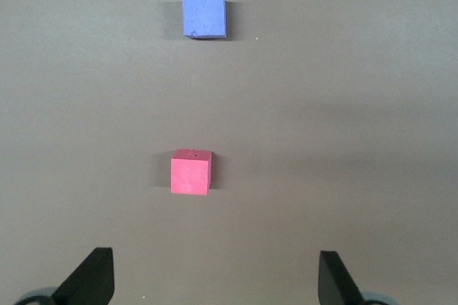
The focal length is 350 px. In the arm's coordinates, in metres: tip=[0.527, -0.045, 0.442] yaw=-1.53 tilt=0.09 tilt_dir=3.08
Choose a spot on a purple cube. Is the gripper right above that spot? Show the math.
Purple cube: pixel (204, 14)
Where the gripper would land: (235, 129)
Gap right in the image ≈ -0.041 m
Gap up in the image ≈ 0.181 m
Image right, in the arm's axes = (cos(yaw), sin(yaw)) = (cos(-1.53), sin(-1.53)) = (0.041, -0.999)
Image up, in the arm's axes = (-sin(yaw), cos(yaw)) = (0.999, 0.041)
Move = gap right · image right + gap up · image up = -0.041 · (0.041, -0.999) + 0.181 · (0.999, 0.041) = (0.179, 0.048) m
New position = tip + move = (0.527, -0.045) + (0.179, 0.048) = (0.706, 0.003) m
Length of the move = √(0.179² + 0.048²) = 0.185 m
Lined up (within 0.02 m)? 0.185 ≥ 0.02, so no
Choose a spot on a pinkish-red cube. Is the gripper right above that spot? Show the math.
Pinkish-red cube: pixel (192, 172)
Where the gripper would land: (235, 129)
Gap right in the image ≈ -0.070 m
Gap up in the image ≈ -0.061 m
Image right, in the arm's axes = (cos(yaw), sin(yaw)) = (cos(-1.53), sin(-1.53)) = (0.041, -0.999)
Image up, in the arm's axes = (-sin(yaw), cos(yaw)) = (0.999, 0.041)
Move = gap right · image right + gap up · image up = -0.070 · (0.041, -0.999) + (-0.061) · (0.999, 0.041) = (-0.064, 0.067) m
New position = tip + move = (0.527, -0.045) + (-0.064, 0.067) = (0.463, 0.022) m
Length of the move = √((-0.064)² + 0.067²) = 0.093 m
Lined up (within 0.02 m)? 0.093 ≥ 0.02, so no
